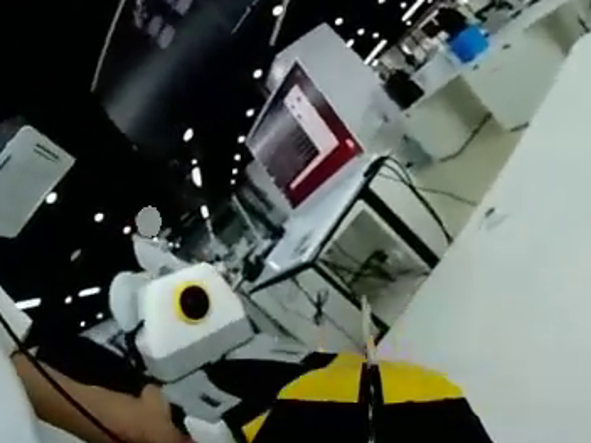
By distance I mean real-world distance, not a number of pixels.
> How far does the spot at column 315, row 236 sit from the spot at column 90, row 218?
4.34 m
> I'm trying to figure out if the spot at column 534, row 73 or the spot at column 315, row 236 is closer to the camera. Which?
the spot at column 315, row 236
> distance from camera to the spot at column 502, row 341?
0.30 m
